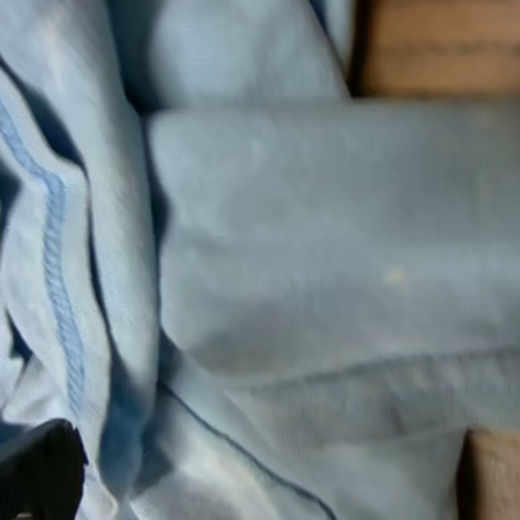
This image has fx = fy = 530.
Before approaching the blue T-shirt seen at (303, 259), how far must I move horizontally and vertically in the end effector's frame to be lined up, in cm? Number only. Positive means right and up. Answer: -0.5, 2.9
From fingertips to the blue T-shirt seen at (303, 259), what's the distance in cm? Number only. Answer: 3.5
